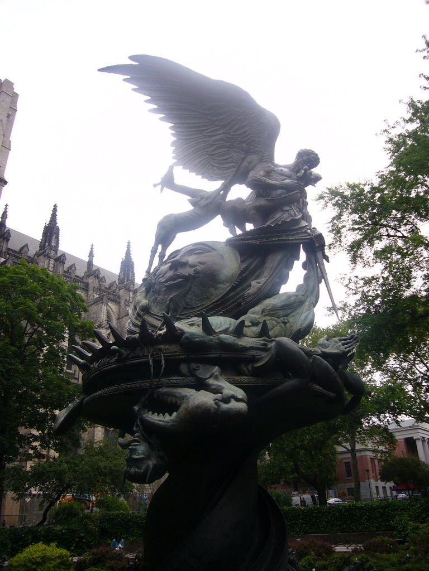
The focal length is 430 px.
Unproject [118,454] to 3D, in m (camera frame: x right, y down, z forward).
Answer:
(-6.13, 10.78, 27.52)

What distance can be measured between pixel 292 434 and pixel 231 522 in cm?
2089

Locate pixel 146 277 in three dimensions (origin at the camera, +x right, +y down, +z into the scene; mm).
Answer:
(-871, -104, 5555)

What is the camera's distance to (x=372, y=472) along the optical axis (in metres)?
49.8

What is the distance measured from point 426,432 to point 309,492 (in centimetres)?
1747

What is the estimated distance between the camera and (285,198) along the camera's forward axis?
591 cm

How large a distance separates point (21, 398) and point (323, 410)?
17.0 m

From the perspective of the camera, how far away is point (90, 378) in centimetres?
416

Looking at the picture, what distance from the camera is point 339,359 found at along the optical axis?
4.12 m

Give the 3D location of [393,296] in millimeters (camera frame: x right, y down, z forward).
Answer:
(6877, 418, 16625)

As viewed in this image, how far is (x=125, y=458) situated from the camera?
3.39 metres

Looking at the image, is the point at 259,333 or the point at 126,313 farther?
the point at 126,313

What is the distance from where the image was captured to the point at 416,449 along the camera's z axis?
177 ft

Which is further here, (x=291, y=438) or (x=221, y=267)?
(x=291, y=438)

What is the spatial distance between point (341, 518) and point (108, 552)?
11.2m

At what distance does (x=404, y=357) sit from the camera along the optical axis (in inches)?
742

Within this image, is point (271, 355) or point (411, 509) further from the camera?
point (411, 509)

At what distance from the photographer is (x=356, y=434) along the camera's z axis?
2497cm

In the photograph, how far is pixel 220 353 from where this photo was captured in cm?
372

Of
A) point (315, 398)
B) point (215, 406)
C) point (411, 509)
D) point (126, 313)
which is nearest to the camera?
point (215, 406)

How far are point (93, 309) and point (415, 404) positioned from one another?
3980 cm

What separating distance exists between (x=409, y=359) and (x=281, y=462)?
1015cm

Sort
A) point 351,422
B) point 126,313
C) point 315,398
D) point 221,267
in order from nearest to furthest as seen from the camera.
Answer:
point 315,398
point 221,267
point 351,422
point 126,313
